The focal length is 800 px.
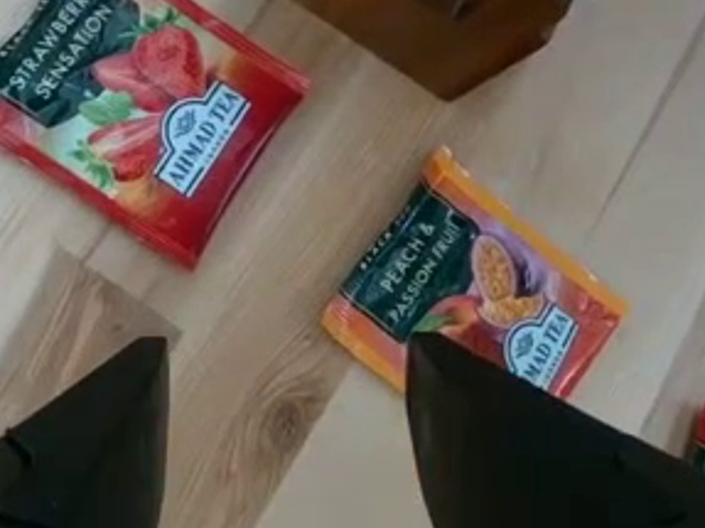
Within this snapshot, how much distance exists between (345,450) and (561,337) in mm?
72

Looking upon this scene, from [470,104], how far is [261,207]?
74 mm

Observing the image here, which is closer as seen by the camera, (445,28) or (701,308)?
(445,28)

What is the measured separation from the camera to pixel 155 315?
8.06 inches

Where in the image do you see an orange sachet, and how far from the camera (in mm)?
[475,291], 236 mm

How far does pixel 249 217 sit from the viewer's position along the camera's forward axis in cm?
21.7

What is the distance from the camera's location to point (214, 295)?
8.32 inches

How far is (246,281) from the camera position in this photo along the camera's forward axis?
0.215m

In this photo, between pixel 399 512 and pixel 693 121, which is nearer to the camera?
pixel 399 512

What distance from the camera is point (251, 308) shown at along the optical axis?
0.704 ft

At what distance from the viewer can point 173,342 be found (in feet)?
0.675

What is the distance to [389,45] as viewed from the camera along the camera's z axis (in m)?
0.231

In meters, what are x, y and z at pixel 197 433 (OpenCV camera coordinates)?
(-0.041, 0.044, 0.206)

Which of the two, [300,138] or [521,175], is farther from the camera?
[521,175]

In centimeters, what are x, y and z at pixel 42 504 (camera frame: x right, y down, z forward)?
(-2.4, 1.9, 6.0)

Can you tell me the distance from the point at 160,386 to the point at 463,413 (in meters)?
0.035

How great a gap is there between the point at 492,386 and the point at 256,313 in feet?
0.428

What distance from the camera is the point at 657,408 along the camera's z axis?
0.851 ft

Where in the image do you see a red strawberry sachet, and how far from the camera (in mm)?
(131, 94), 203 mm
